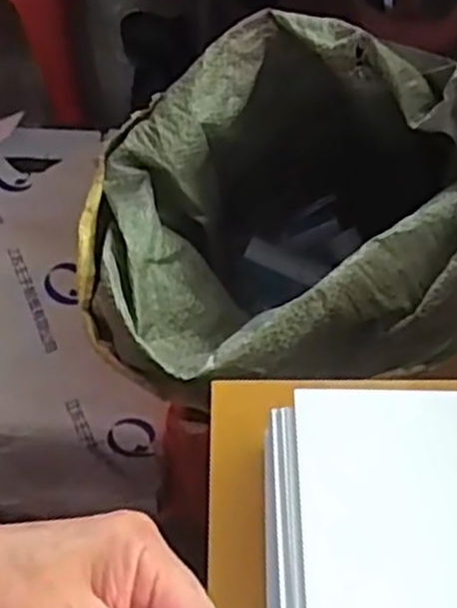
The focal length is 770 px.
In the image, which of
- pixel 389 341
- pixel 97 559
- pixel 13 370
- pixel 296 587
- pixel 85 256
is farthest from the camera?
pixel 13 370

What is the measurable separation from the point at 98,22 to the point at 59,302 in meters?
0.80

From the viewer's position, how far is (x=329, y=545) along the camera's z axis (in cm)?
36.2

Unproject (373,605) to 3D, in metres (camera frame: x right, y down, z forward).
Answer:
(0.063, 0.129, 0.350)

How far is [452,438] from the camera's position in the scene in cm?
39.1

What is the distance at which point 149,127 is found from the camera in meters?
0.61

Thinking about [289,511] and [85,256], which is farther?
[85,256]

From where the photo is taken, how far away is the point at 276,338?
51.0 centimetres

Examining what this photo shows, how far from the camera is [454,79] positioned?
1.883 feet

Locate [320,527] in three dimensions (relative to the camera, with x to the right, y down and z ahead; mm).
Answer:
(43, 100, 365)

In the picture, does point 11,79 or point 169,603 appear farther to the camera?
point 11,79

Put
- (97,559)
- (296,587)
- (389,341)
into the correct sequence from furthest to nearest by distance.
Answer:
(389,341) > (296,587) > (97,559)

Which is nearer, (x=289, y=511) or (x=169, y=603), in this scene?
(x=169, y=603)

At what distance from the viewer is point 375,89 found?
62.7cm

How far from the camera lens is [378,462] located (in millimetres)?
382

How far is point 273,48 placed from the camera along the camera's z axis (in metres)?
0.63

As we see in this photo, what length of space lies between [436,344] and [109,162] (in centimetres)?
29.1

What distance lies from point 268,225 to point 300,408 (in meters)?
0.54

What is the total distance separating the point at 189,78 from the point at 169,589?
1.414 feet

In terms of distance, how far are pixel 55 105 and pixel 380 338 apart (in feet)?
4.09

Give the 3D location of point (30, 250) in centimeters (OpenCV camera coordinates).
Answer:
(-21.5, -6.0, 85.4)

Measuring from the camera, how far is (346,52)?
0.60m

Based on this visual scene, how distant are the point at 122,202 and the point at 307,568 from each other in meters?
0.35
